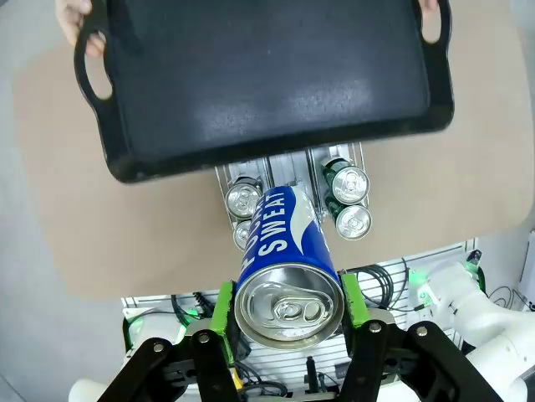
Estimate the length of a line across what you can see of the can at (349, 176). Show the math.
Real span ~ 5.2 cm
Endpoints: (329, 187), (363, 170)
Apparent span = sqrt((363 - 329)**2 + (187 - 170)**2) = 38 px
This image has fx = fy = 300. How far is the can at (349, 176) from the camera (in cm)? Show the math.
Distance from the camera = focal length * real span / apparent span = 300 * 5.2 / 38 = 41.1 cm
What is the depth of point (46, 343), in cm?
189.4
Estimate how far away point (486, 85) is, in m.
0.47
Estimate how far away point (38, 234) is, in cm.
160.3
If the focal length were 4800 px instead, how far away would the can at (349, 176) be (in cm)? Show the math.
Distance from the camera = focal length * real span / apparent span = 4800 * 5.2 / 38 = 656.8 cm
